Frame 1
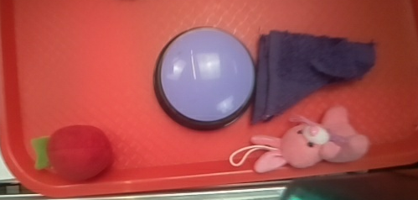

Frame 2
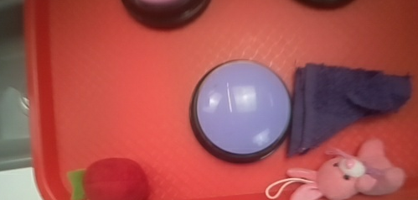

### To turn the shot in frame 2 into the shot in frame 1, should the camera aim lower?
yes

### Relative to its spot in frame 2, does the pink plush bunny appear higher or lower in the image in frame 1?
higher

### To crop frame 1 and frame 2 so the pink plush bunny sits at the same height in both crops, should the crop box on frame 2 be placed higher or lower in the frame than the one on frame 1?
lower

